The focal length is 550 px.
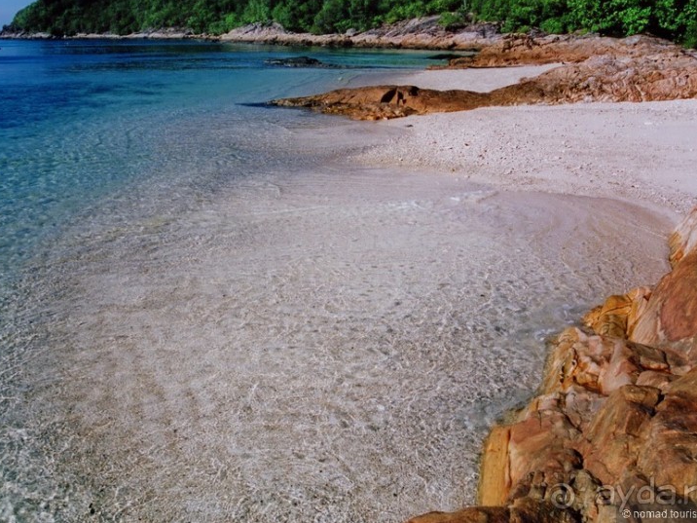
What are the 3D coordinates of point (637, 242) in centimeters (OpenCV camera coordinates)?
(360, -23, 695)

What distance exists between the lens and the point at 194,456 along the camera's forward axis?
12.2 ft

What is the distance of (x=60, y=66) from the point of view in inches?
1632

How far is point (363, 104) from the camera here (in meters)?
17.6

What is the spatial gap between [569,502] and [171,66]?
40961 millimetres

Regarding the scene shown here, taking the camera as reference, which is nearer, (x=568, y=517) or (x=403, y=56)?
(x=568, y=517)

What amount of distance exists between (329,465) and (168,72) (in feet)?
113

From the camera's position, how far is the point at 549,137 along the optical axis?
11643 mm

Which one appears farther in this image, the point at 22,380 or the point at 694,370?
the point at 22,380

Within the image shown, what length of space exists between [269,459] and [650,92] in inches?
619

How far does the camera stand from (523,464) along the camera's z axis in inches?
123

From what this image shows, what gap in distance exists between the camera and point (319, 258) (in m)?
6.59

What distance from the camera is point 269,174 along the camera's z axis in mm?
10258

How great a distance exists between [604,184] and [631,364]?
20.5ft

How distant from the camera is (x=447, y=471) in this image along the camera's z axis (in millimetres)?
3608

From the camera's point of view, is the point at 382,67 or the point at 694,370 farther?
the point at 382,67

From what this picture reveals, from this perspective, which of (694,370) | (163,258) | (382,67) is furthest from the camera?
(382,67)

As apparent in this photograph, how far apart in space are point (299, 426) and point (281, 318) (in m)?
1.53

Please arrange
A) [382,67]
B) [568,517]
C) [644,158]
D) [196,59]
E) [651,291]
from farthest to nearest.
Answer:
[196,59] > [382,67] > [644,158] > [651,291] > [568,517]

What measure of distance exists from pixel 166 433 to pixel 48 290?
118 inches

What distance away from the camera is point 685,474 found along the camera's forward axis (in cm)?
230

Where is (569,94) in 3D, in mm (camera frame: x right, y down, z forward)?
(6498, -4890, 16292)

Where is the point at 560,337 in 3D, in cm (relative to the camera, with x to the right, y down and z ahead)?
(186, 67, 489)
